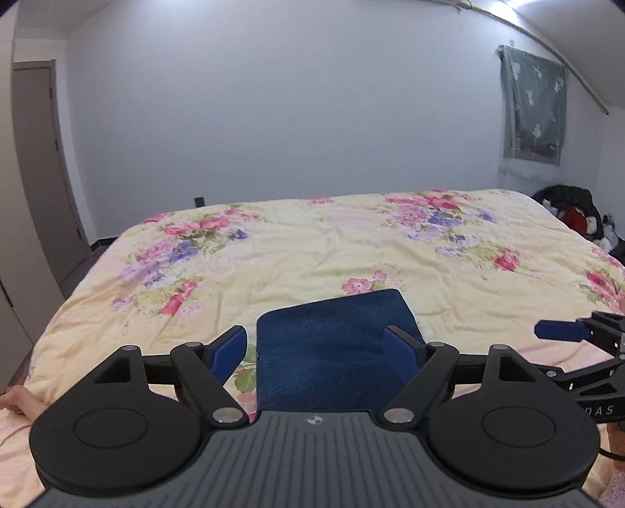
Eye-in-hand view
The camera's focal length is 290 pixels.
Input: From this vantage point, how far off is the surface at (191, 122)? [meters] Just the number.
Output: 1.91
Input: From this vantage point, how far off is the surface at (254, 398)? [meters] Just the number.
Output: 0.38
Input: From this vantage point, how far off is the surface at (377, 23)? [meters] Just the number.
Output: 1.56
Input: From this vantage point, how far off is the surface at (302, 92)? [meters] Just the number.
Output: 1.83
